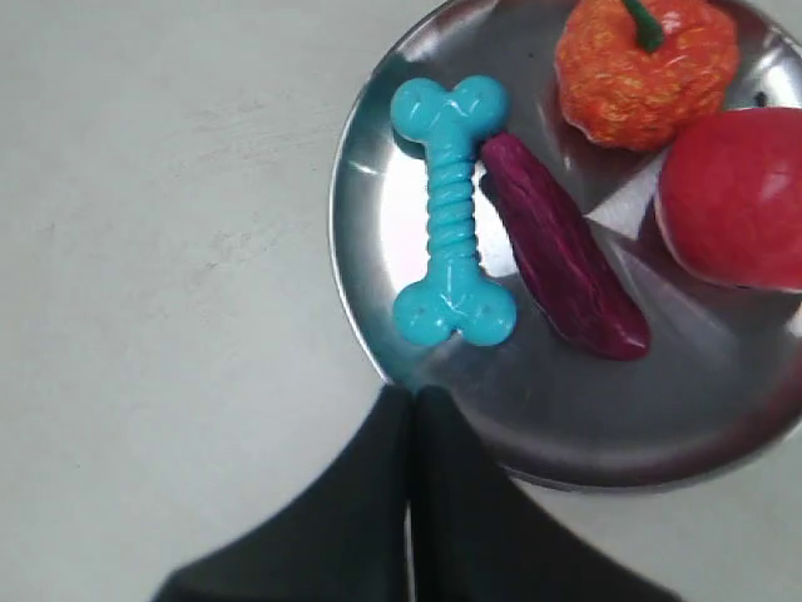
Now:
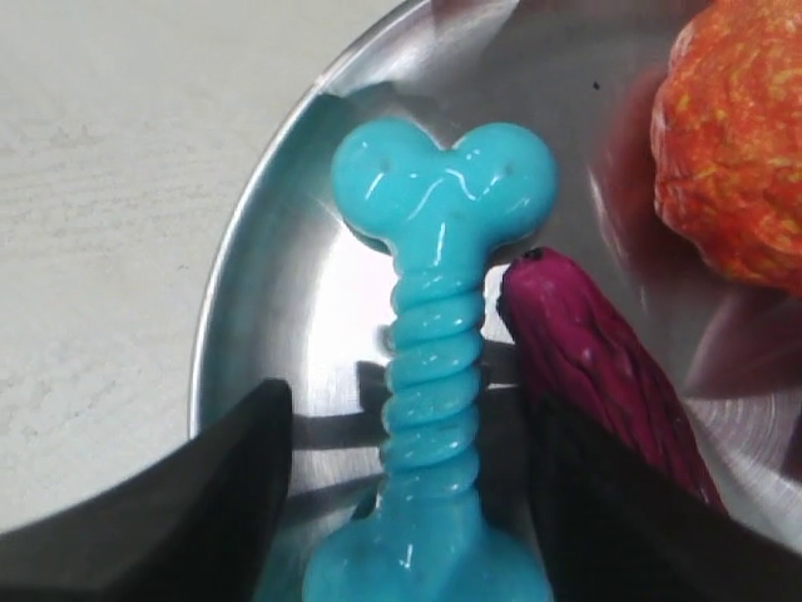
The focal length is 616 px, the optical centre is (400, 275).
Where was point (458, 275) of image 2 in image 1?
[458, 152]
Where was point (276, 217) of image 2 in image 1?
[363, 135]
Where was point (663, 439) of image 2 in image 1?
[563, 219]
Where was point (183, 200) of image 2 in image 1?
[311, 134]
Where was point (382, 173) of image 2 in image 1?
[418, 103]
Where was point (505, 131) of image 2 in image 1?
[478, 79]
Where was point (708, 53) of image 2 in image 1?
[574, 29]
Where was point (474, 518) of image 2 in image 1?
[474, 269]
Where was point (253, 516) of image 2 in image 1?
on the gripper
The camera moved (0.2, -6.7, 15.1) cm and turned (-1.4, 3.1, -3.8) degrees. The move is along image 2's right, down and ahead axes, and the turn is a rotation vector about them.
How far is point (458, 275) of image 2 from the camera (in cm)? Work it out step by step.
In image 1: (458, 152)
Lens distortion: small
Corrected for the turn = (458, 152) rotated by (1.4, -3.1, 3.8) degrees = (433, 140)
Parallax in y = 140 - 275 = -135 px
Pixels from centre = 140 - 275 = -135 px
Depth = (focal length · move down - pixels from centre · move ahead) / parallax = (616 · (-6.7) - (-135) · 15.1) / (-135) = (-4127.2 - (-2038.5)) / (-135) = -2088.7 / (-135) = 15.5 cm
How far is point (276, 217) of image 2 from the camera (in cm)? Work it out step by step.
In image 1: (363, 135)
Lens distortion: small
Corrected for the turn = (363, 135) rotated by (1.4, -3.1, 3.8) degrees = (339, 115)
Parallax in y = 115 - 217 = -102 px
Pixels from centre = 115 - 275 = -160 px
Depth = (focal length · move down - pixels from centre · move ahead) / parallax = (616 · (-6.7) - (-160) · 15.1) / (-102) = (-4127.2 - (-2416)) / (-102) = -1711.2 / (-102) = 16.8 cm
